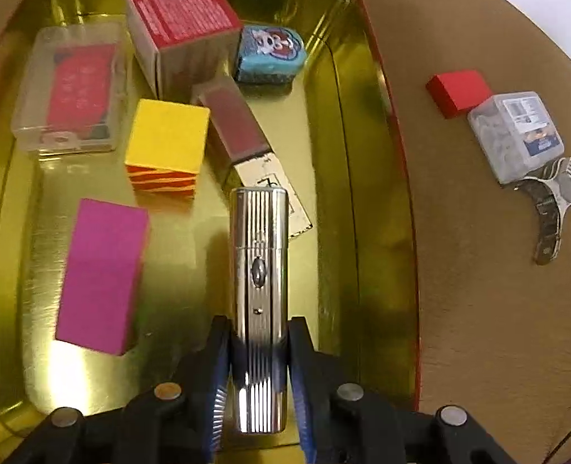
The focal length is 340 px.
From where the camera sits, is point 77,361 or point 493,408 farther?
point 493,408

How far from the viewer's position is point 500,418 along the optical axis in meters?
0.182

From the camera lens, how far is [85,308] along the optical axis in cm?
11.2

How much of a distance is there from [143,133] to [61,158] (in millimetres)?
59

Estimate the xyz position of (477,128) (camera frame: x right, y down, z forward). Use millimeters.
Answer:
(145, -76, 217)

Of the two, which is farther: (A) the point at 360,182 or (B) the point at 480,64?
(B) the point at 480,64

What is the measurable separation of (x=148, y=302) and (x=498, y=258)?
0.721 ft

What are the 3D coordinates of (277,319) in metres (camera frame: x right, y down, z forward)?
(-0.002, 0.028, 0.105)

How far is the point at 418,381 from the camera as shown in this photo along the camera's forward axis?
111 millimetres

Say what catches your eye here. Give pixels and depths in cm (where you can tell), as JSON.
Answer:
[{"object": "red box", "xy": [180, 17], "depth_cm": 12.0}, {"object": "red block", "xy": [458, 92], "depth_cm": 21.0}, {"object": "magenta block", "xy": [102, 276], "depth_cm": 11.7}, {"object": "clear plastic box", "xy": [517, 134]}, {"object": "ribbed silver metal case", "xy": [259, 262], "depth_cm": 10.4}, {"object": "clear case", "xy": [72, 89]}]

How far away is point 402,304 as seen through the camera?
12.5 centimetres

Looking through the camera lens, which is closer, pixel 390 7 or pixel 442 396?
pixel 442 396

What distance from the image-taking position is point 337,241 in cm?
16.5

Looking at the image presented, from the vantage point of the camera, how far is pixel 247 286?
0.104 m

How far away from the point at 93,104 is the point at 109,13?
8.2 cm

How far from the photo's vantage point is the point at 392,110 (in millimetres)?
137

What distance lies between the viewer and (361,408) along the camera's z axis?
0.241 feet

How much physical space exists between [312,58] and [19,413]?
25.4cm
